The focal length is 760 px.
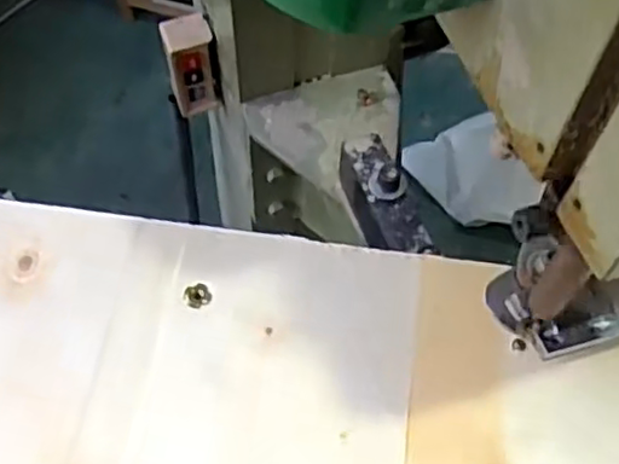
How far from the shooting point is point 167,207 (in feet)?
5.561

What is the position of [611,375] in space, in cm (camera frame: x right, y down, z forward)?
(17.5, 8.4, 46.2)

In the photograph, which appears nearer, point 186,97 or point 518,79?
point 518,79

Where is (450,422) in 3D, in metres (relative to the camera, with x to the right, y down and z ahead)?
(0.080, 0.110, 0.447)

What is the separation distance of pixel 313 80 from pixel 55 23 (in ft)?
4.151

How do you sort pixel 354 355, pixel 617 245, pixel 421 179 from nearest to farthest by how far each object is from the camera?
pixel 617 245, pixel 354 355, pixel 421 179

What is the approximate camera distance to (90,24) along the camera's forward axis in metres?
1.871

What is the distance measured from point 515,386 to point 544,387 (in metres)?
0.017

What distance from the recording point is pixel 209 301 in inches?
18.83

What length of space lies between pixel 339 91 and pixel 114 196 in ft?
3.390

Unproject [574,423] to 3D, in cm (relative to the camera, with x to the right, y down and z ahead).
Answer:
(15.1, 11.0, 45.0)

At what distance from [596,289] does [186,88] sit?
515 millimetres

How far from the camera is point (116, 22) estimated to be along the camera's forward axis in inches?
75.33

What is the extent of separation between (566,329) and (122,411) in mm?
259

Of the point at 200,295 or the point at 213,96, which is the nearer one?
the point at 200,295

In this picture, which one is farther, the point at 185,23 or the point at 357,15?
the point at 185,23

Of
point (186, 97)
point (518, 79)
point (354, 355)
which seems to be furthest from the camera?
point (186, 97)

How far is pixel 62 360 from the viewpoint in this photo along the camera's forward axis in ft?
1.503

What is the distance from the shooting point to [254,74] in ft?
2.428

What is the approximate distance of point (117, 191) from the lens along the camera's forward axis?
5.599ft

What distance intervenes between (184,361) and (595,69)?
0.298m

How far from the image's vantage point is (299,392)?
0.455m

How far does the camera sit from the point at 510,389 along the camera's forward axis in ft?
1.491
